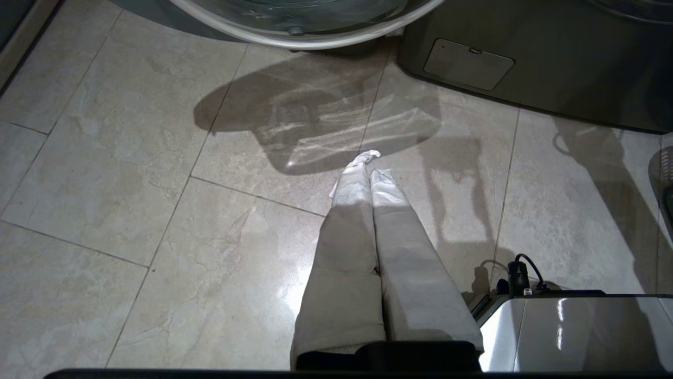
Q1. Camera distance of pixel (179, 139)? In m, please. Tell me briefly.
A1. Close to 0.782 m.

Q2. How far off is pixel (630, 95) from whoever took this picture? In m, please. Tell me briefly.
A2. About 0.698 m.

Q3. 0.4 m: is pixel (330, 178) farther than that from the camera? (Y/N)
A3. Y

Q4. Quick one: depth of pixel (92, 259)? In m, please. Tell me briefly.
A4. 0.709 m or so.

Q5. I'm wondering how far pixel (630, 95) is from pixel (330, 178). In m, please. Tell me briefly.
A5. Close to 0.645 m.

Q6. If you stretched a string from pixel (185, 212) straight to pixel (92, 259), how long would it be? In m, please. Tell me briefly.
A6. approx 0.209 m

